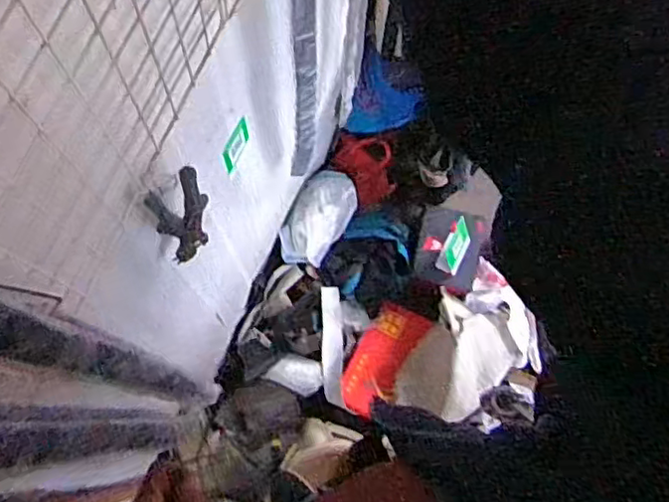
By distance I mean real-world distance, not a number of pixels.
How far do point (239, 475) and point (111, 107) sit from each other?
44.12 inches

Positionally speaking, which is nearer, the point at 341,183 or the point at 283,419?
the point at 283,419

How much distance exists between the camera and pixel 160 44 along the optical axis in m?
0.63

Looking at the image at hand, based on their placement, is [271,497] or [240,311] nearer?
[271,497]

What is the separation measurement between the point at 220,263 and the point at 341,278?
552mm

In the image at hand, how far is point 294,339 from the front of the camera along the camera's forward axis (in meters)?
1.79

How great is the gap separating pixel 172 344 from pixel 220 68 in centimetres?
56.9

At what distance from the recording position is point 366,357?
70.17 inches

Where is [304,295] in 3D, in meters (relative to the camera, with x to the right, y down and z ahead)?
(-0.085, 0.127, 1.824)

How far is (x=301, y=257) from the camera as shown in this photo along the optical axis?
6.043 ft

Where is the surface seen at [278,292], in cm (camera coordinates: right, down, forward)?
(-15.8, 11.8, 182.1)

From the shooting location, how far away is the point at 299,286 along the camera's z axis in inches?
71.98

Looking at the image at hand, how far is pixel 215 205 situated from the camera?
1162 mm

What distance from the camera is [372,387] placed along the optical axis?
69.02 inches

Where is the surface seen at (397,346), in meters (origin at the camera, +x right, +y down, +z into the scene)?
(0.170, 0.261, 1.781)

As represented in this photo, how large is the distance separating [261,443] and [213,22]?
1.15 meters

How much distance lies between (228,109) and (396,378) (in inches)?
39.19

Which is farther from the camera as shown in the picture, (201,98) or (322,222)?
(322,222)

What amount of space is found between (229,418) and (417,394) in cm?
50.6

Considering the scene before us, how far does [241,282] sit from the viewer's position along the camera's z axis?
1.59 m

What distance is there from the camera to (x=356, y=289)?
1827 millimetres

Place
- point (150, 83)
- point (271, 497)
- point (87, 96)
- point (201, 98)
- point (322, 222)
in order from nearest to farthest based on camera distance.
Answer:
point (87, 96) < point (150, 83) < point (201, 98) < point (271, 497) < point (322, 222)

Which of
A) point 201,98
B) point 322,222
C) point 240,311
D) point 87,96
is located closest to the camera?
point 87,96
